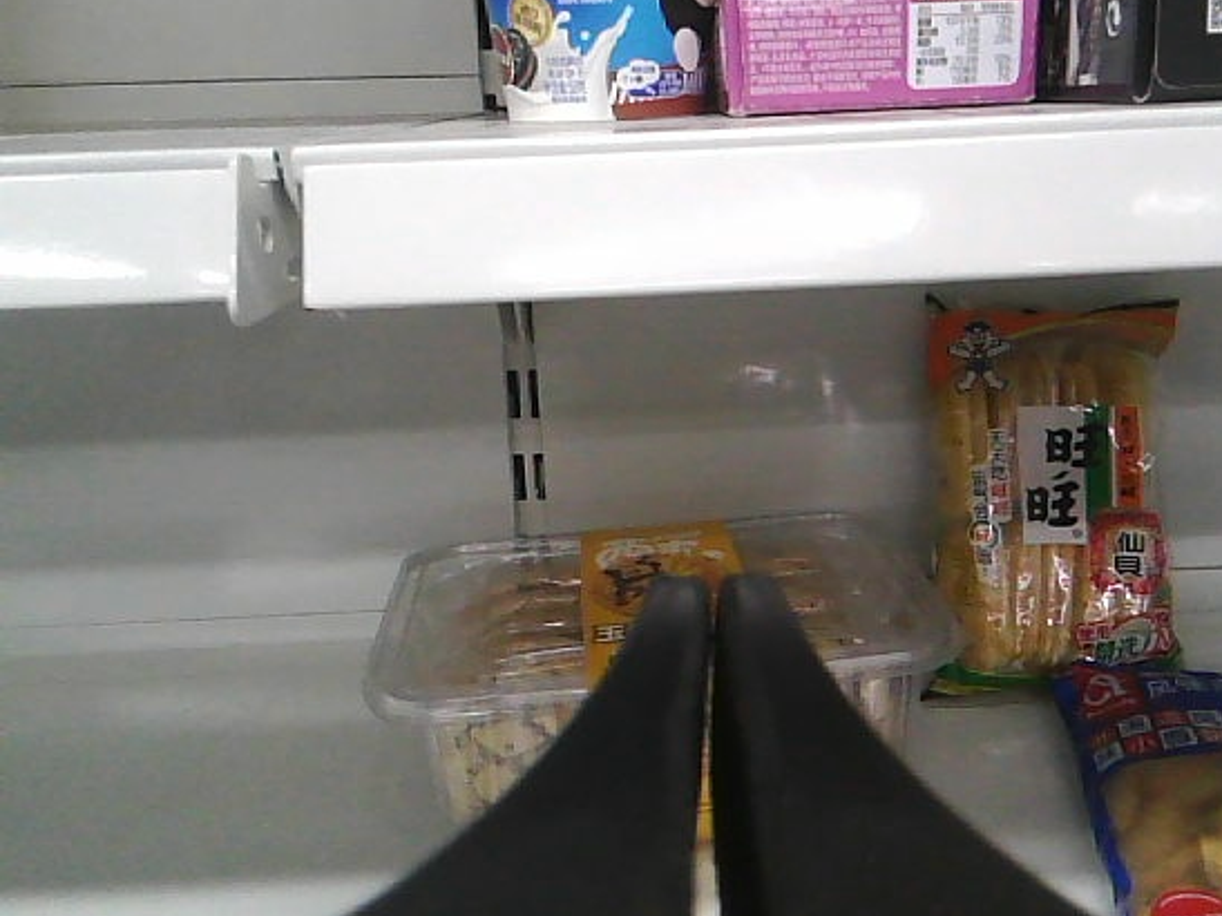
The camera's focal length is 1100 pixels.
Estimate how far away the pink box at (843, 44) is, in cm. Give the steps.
Actual size ~ 8.8 cm
Endpoints: (720, 49), (1037, 37)
Apparent size = sqrt((1037 - 720)**2 + (49 - 37)**2) = 317 px
Depth = focal length * actual size / apparent size = 1100 * 8.8 / 317 = 30.5 cm
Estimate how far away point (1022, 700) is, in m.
0.57
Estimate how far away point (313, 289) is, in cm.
21.4
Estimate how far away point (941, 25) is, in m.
0.30
